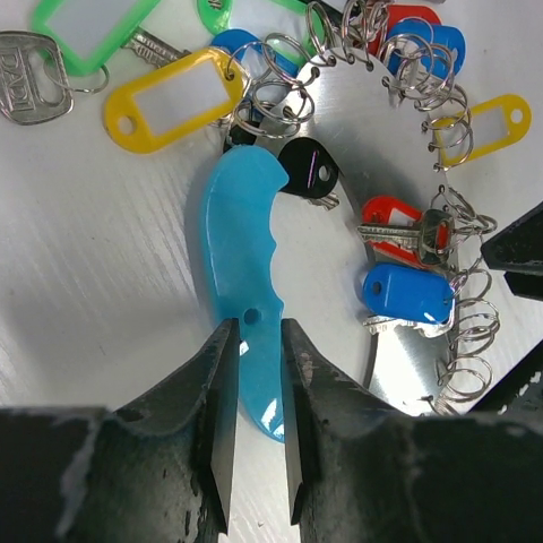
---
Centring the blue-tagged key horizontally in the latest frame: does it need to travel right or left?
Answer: Left
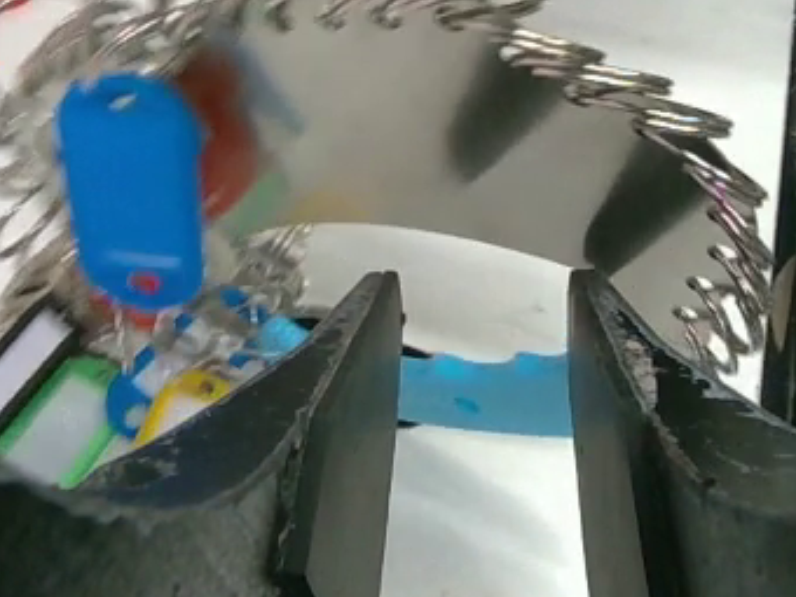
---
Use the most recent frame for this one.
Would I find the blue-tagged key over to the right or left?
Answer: Left
